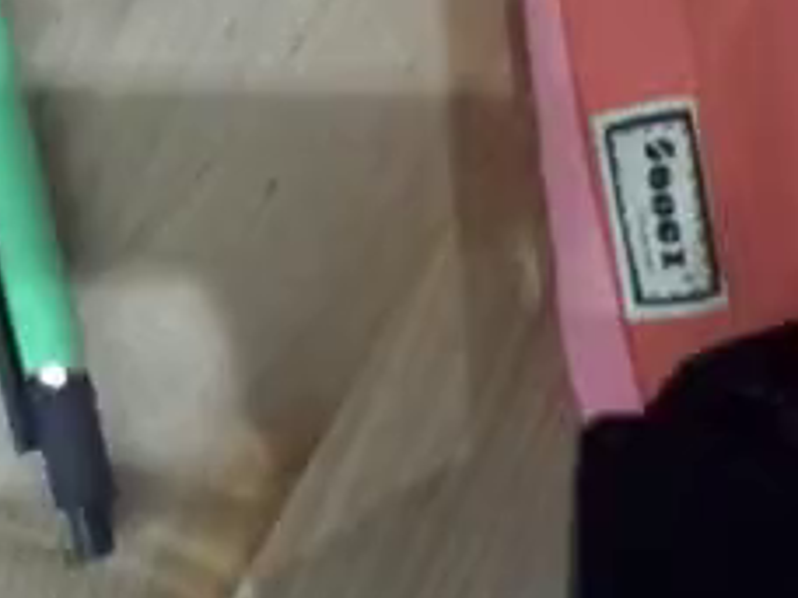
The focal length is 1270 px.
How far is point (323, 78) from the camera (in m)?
0.24
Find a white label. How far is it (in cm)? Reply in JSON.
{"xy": [659, 208], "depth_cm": 21.7}
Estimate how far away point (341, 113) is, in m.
0.24
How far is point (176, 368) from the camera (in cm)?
23.2
